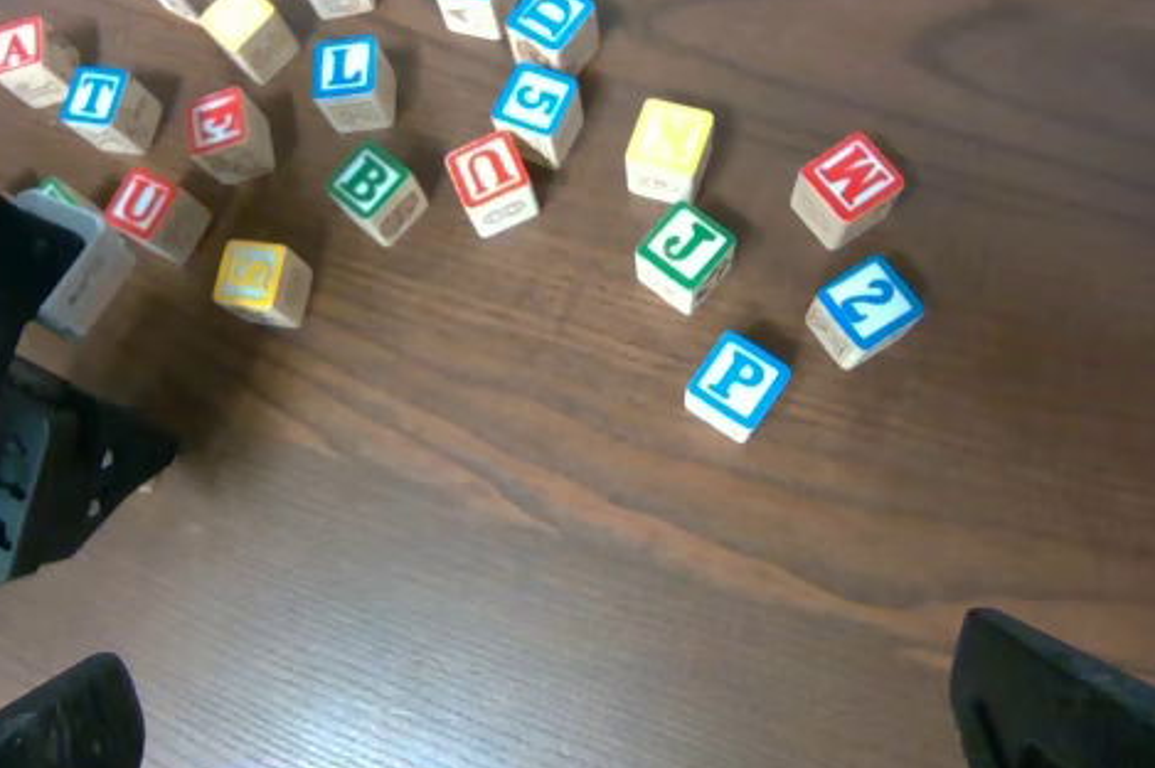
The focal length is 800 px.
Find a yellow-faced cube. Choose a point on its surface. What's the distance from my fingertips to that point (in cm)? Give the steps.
Where the fingertips would meet: pixel (519, 703), depth: about 9.5 cm
Yellow-faced cube: pixel (668, 151), depth: about 33.3 cm
Ahead = object depth - fingertip depth = 33.3 - 9.5 = 23.8 cm
Right of the fingertips: about 6.2 cm
Down from the fingertips: about -14.3 cm
Straight-line distance = sqrt(ahead^2 + right^2 + down^2) = sqrt(23.8^2 + 6.2^2 + (-14.3)^2) = 28.4 cm
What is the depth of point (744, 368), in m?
0.309
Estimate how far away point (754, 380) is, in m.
0.307
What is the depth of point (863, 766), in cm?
30.1
